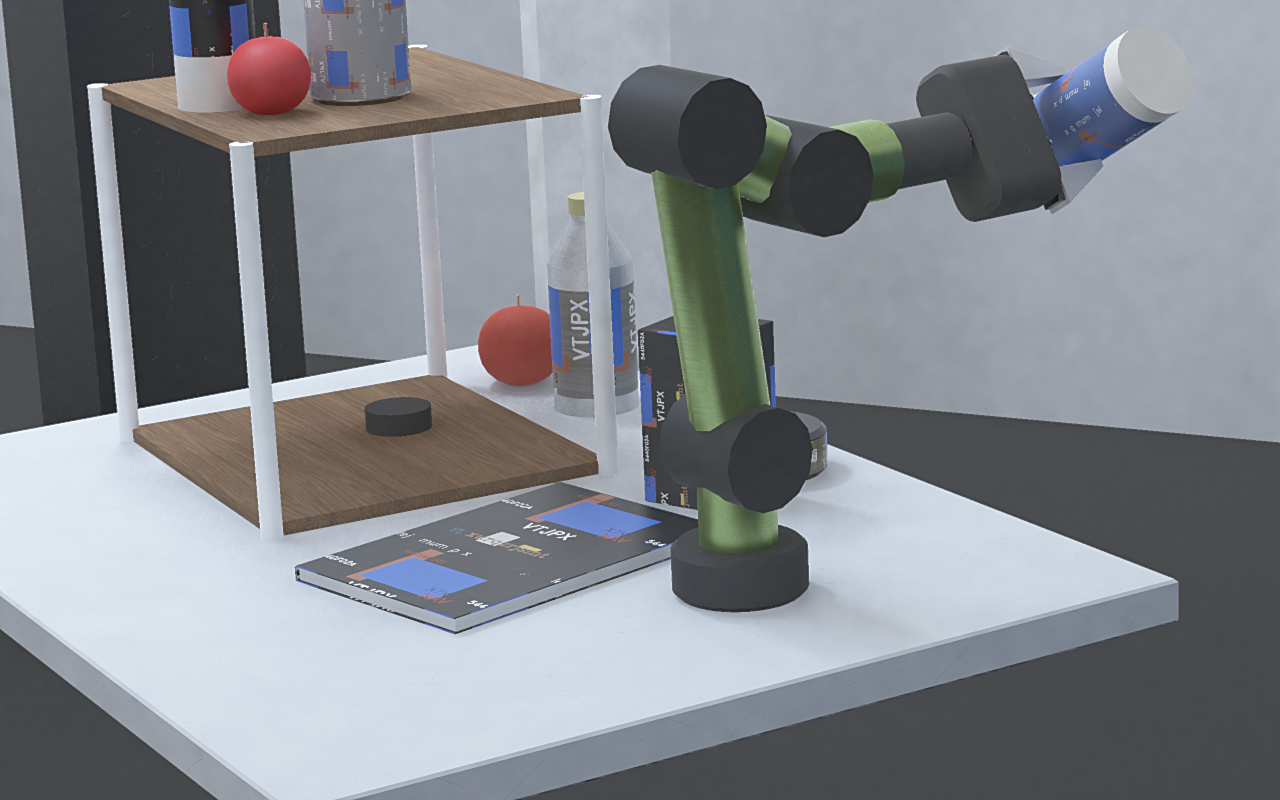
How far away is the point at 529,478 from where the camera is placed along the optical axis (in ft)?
7.463

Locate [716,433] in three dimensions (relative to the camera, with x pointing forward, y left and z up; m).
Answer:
(1.972, -0.049, -0.021)

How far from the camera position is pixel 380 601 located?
2030 millimetres

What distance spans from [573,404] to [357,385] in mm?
221

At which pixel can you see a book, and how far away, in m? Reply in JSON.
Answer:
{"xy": [501, 557], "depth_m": 2.086}

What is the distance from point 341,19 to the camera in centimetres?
221.5

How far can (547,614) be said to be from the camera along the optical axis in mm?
2005

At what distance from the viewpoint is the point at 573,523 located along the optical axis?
2.151 meters

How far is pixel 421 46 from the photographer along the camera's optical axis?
2.490 meters

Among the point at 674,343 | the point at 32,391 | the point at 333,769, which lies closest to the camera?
the point at 333,769

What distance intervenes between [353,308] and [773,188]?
3.852 m

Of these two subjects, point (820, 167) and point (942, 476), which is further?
point (942, 476)

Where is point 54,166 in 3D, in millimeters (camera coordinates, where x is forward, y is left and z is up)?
(4174, 791, 316)

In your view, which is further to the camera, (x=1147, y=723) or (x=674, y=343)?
(x=1147, y=723)

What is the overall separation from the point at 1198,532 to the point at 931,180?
2.631 meters

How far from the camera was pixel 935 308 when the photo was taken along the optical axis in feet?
17.095

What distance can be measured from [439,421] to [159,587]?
0.387 m

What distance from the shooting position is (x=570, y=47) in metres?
3.777
